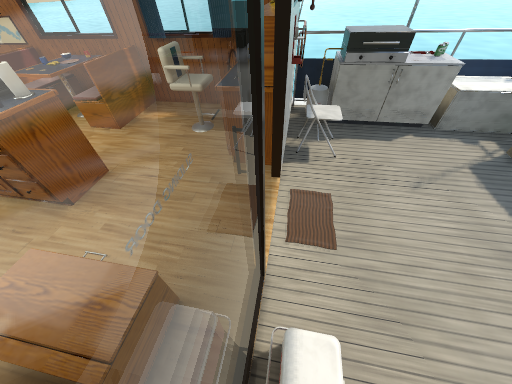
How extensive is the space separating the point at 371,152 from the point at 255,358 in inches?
94.81

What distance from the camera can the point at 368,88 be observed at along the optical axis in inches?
102.25

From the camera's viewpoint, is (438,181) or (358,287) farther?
(438,181)

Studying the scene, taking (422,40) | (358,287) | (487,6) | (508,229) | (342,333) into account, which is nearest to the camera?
(342,333)

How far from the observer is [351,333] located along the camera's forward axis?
1241mm

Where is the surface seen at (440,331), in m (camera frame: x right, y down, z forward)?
(1.101, 0.833, 1.233)

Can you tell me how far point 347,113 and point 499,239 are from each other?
6.620 ft

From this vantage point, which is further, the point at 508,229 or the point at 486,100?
the point at 486,100

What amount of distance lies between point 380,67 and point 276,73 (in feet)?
5.54

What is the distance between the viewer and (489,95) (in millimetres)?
2443

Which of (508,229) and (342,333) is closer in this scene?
(342,333)

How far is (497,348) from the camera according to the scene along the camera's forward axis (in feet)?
3.83

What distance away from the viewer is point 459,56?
7.66m

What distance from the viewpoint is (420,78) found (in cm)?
242.7

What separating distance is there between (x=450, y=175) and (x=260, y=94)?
2591 millimetres

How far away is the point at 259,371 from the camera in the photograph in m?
1.14

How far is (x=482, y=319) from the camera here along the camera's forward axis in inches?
49.90

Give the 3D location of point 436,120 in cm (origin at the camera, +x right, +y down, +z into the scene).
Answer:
(244.0, -96.6, 279.1)

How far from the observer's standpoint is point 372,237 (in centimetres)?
169.3

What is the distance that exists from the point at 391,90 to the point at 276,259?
254.2 centimetres

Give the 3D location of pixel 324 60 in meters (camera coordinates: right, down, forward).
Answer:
(0.893, -1.715, 2.693)

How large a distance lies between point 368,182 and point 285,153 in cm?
98.0

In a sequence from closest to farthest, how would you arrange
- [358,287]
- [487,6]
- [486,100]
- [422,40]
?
1. [358,287]
2. [486,100]
3. [422,40]
4. [487,6]
